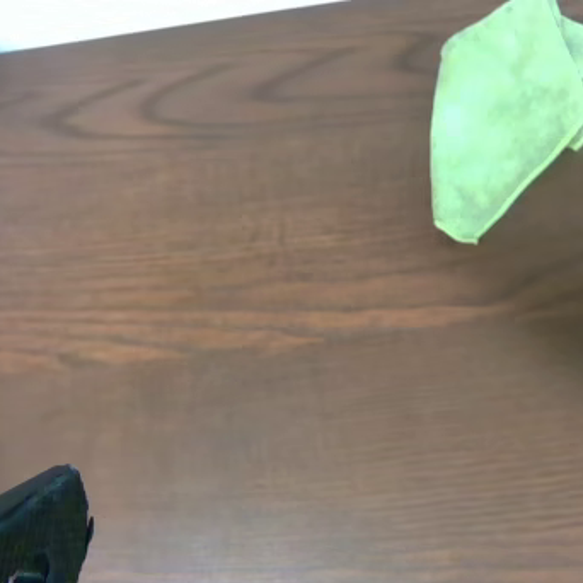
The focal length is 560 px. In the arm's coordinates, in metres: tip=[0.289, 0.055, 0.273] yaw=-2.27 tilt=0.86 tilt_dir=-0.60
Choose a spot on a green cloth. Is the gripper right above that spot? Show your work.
Green cloth: at (542, 79)
Spot straight below the gripper: (399, 540)
Offset right in the picture ~ 0.123 m
Offset up in the picture ~ 0.329 m
Picture right, in the arm's axes = (cos(yaw), sin(yaw)) = (cos(-2.27), sin(-2.27)) = (-0.644, -0.765)
Picture up, in the arm's axes = (-sin(yaw), cos(yaw)) = (0.765, -0.644)
Move = offset right * picture right + offset up * picture up = 0.123 * (-0.644, -0.765) + 0.329 * (0.765, -0.644) = (0.172, -0.306) m
Target = tip + move = (0.289, 0.055) + (0.172, -0.306) = (0.461, -0.251) m
Length of the move = sqrt(0.172**2 + (-0.306)**2) = 0.351 m
Lined up (within 0.02 m)? 0.351 >= 0.02, so no
